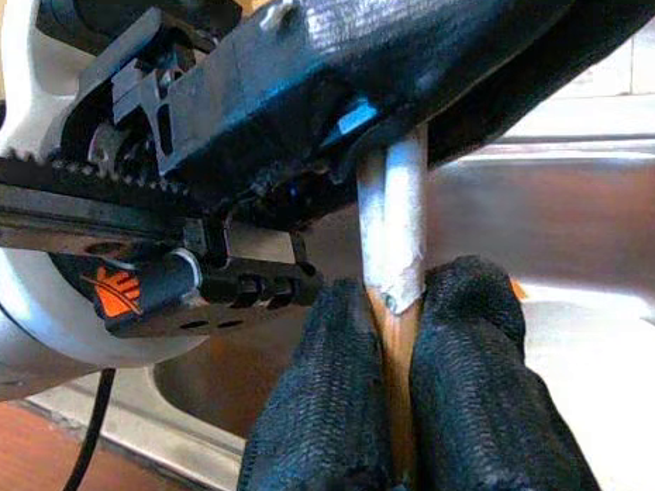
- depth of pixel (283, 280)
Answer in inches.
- Pixel (283, 280) sits about 4.4in away.
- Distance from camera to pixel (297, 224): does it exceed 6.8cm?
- Yes
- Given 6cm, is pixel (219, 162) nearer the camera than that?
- No
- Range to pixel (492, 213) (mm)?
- Roughly 541mm from the viewpoint.
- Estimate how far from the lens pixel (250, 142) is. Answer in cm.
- About 7.8cm.
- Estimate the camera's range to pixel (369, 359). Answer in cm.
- It's about 7.1cm away.
